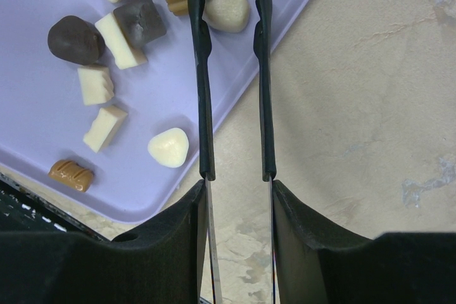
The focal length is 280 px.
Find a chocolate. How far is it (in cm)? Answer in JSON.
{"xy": [76, 42], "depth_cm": 18.3}
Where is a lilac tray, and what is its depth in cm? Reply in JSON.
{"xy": [31, 118], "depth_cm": 22.4}
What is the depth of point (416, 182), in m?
0.27
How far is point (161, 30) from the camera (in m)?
0.19
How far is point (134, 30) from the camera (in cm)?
18.5
